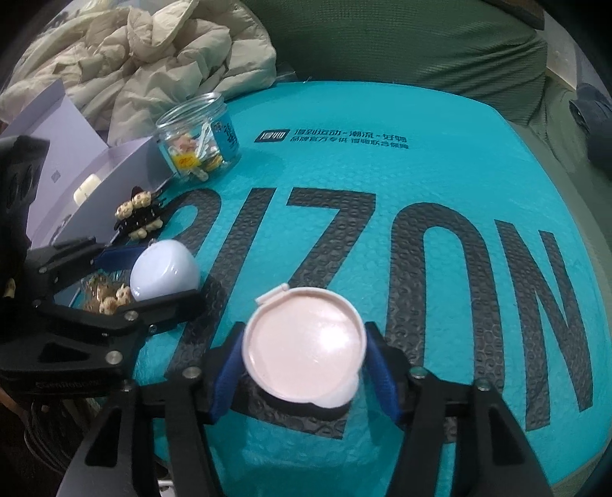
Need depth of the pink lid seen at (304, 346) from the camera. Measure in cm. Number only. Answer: 10.4
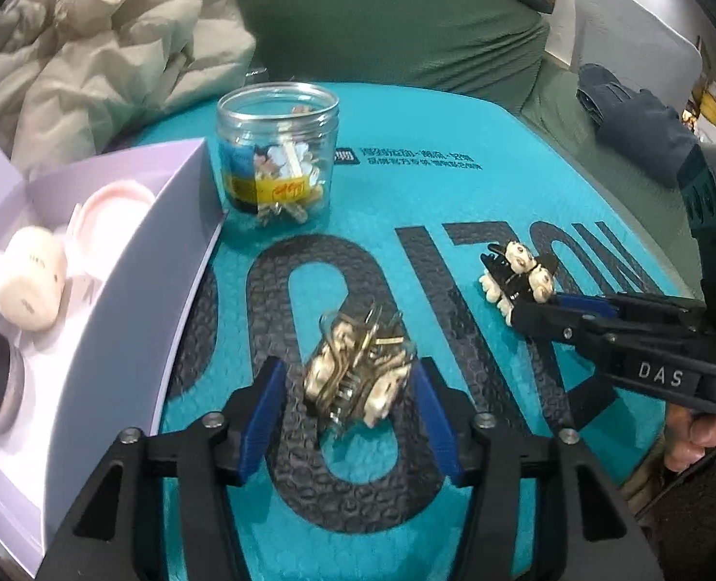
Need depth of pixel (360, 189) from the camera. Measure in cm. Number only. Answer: 23.9
